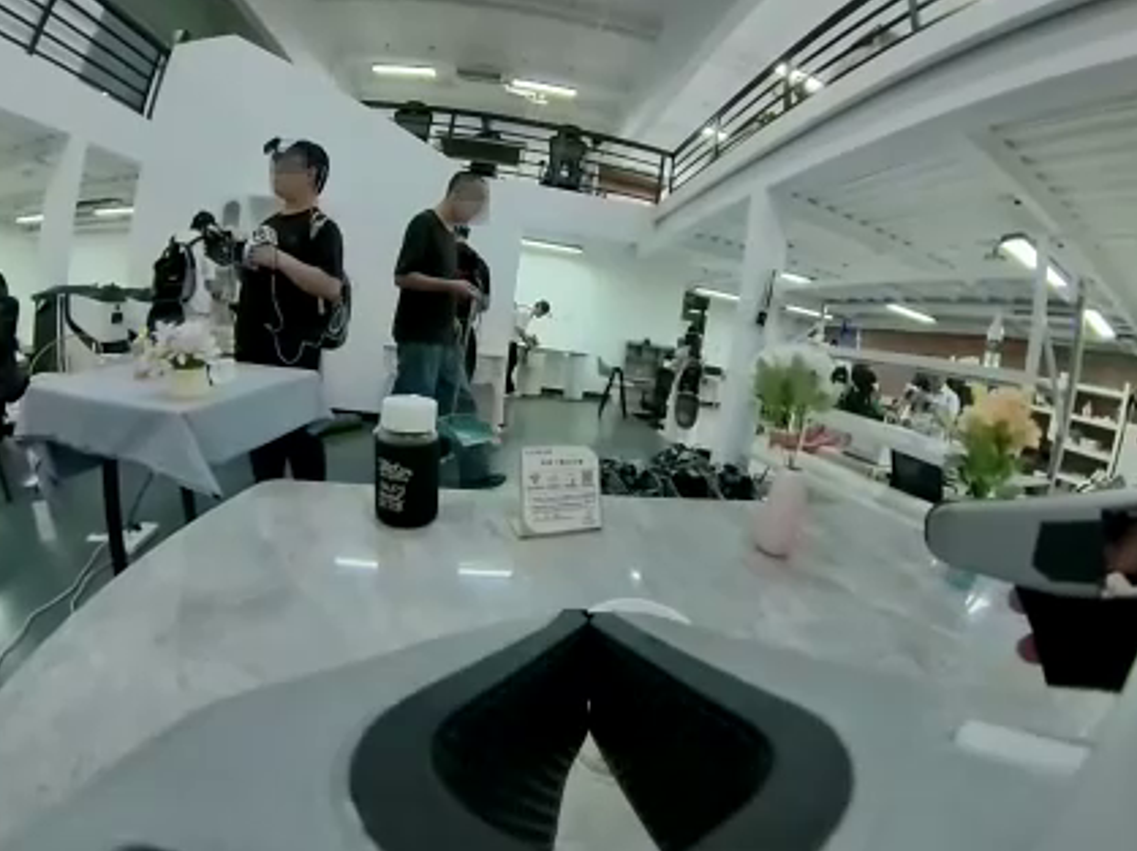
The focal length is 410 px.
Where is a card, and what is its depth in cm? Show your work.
Position in the image: (558, 488)
Edge pixels: (518, 492), (600, 487)
Size in pixels = sqrt((600 - 518)^2 + (492 - 487)^2) = 82 px
Physical size: about 11.4 cm
Depth = focal length * physical size / size in pixels = 410 * 11.4 / 82 = 57.0 cm
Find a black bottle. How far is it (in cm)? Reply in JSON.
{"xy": [409, 466], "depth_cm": 46.5}
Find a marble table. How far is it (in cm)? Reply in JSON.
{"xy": [238, 539], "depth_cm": 37.1}
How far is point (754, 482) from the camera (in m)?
2.899
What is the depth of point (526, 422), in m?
4.212
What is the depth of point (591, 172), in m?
4.841
